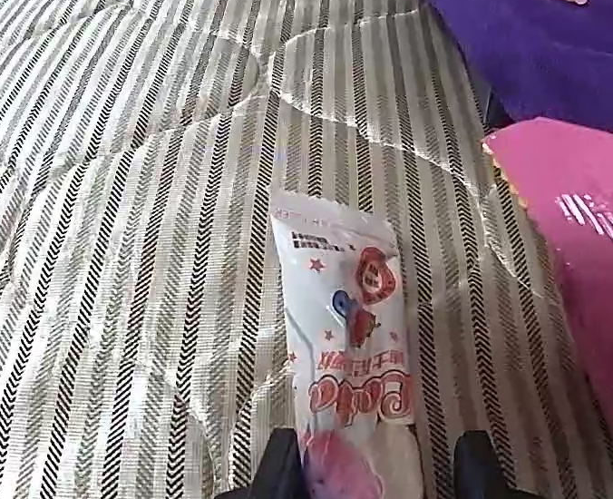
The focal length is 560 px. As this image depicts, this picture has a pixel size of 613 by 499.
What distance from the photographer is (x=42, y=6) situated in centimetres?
24.5

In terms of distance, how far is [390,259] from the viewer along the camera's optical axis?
13.2 centimetres

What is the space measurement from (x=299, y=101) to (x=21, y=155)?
104 mm

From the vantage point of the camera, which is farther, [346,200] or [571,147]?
[346,200]

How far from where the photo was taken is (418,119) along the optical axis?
0.644 feet

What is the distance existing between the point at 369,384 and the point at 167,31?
18.5 cm

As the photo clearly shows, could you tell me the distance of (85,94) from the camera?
0.201 metres

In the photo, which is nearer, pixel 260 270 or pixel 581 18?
pixel 260 270

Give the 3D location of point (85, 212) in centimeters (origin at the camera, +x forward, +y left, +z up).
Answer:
(16.6, 7.0, 1.3)

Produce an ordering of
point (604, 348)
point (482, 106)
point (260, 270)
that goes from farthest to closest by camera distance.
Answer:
point (482, 106) → point (260, 270) → point (604, 348)

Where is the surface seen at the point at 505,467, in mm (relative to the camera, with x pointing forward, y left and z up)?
(121, -47, -52)

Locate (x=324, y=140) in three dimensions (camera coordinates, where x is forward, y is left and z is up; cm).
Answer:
(18.7, -0.6, 3.7)

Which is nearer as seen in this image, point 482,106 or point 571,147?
point 571,147

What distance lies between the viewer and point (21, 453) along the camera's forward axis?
0.393 ft

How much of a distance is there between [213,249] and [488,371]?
83mm

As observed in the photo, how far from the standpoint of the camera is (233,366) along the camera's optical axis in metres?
0.137

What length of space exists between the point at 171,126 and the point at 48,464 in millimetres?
119

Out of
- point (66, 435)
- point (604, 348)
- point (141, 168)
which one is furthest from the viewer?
point (141, 168)

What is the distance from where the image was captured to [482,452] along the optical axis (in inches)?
4.09

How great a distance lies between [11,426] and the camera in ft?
0.406

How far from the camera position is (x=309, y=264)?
0.399 ft

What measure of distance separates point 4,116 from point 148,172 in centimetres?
7.7

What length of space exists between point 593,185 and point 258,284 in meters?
0.090
